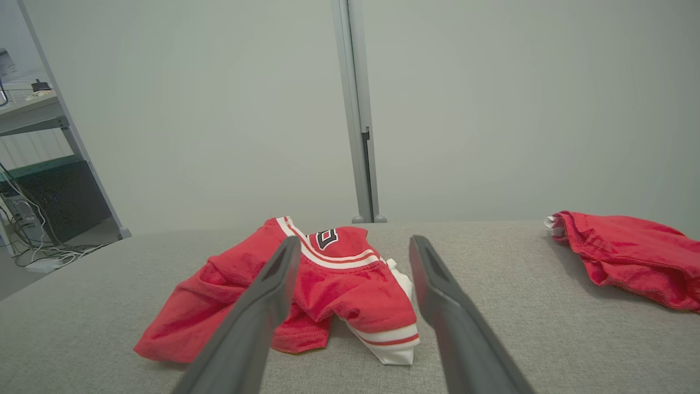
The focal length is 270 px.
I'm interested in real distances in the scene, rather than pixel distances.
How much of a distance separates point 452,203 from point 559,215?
0.433 meters

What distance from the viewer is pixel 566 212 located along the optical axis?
32.3cm

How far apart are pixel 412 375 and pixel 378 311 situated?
55 millimetres

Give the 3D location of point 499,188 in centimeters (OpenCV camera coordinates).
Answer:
(39.8, -8.2, 71.7)

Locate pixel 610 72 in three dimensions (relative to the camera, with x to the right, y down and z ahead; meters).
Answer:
(0.567, -0.321, 0.562)

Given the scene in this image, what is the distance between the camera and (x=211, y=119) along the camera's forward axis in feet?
2.635

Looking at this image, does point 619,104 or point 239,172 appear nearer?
point 619,104

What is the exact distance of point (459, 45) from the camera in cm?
60.9

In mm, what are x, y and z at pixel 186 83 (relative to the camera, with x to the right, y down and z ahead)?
(-479, -395, 772)

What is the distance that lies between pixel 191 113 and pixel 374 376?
898 millimetres

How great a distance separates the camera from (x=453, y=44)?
0.611 meters

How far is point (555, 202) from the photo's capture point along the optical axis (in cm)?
70.0

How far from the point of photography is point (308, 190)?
2.753ft

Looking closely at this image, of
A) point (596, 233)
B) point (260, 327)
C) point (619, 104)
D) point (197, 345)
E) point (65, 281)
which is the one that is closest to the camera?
point (260, 327)

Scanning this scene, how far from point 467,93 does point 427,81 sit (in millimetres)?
99

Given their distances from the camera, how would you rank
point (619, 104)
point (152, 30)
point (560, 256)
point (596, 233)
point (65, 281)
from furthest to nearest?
point (152, 30) → point (619, 104) → point (65, 281) → point (560, 256) → point (596, 233)

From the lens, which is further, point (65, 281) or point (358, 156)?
point (358, 156)

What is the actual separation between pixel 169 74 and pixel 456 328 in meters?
1.002

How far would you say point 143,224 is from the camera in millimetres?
1021

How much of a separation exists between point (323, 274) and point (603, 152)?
2.507 ft

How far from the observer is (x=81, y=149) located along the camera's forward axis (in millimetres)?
925

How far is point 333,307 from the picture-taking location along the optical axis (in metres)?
0.217

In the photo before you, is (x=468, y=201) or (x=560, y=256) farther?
(x=468, y=201)
